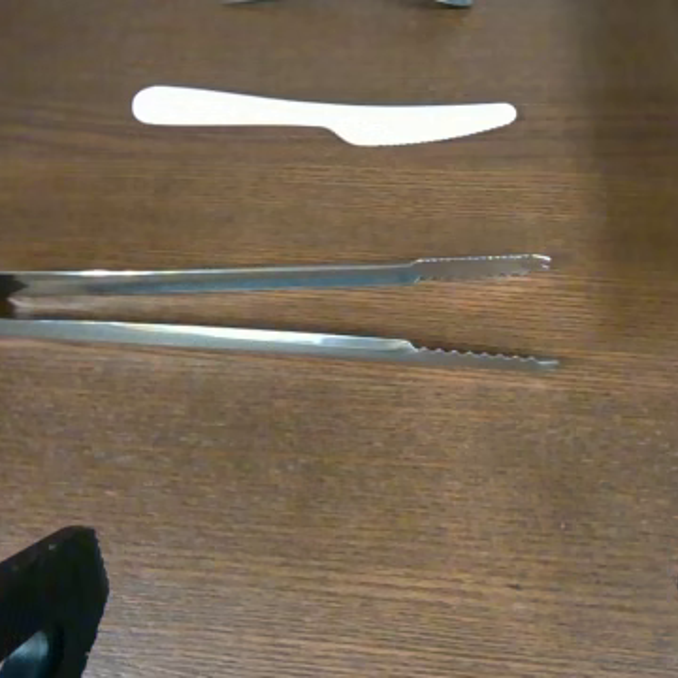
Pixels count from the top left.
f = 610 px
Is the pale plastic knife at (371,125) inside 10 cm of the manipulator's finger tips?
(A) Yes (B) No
(B) No
